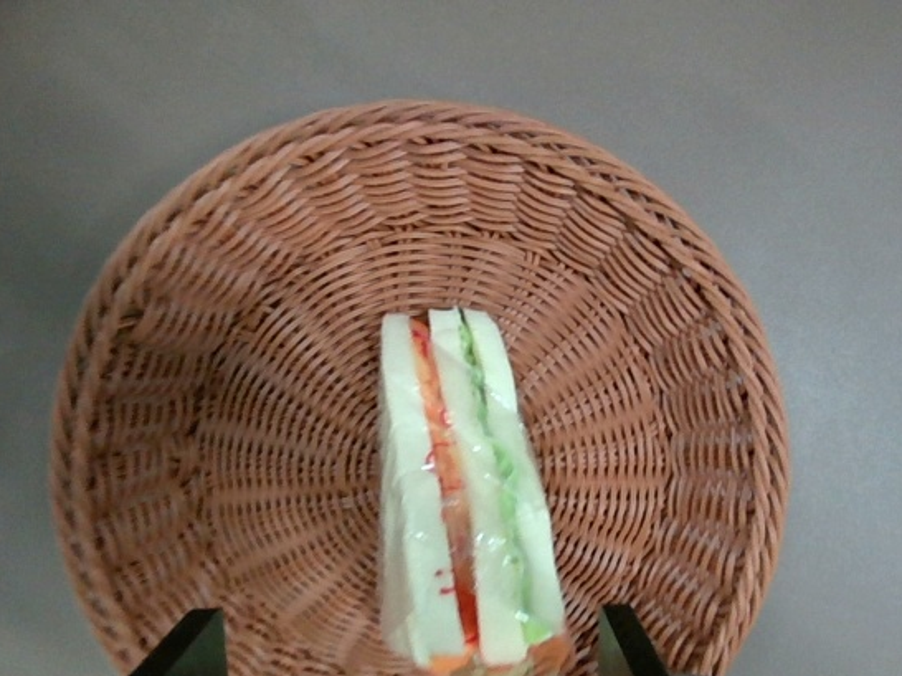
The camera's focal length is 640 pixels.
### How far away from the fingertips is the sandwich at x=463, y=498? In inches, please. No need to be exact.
Approx. 2 inches

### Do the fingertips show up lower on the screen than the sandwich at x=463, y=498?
Yes

